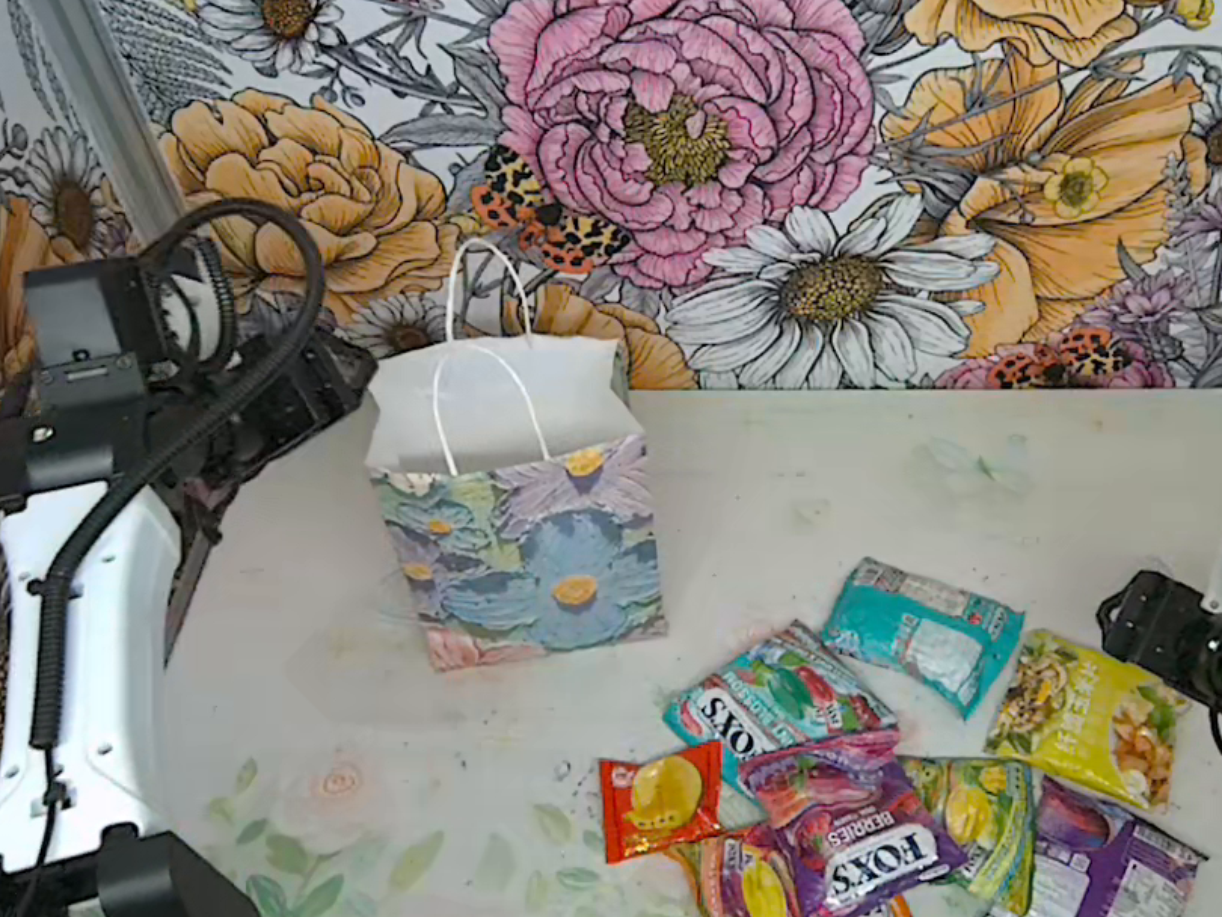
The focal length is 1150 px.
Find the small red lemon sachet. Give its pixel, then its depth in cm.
(663, 803), 93.2 cm
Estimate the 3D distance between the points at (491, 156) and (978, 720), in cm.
67.0
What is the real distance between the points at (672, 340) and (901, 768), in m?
0.53
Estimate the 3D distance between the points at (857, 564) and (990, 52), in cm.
47.0
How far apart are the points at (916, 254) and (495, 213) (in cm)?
41.2
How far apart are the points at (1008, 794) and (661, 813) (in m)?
0.28
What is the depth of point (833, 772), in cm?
91.7
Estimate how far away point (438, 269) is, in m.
1.16
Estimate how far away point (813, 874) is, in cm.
85.1
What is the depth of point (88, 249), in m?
0.99
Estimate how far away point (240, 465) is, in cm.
67.7
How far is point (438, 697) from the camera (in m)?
1.01
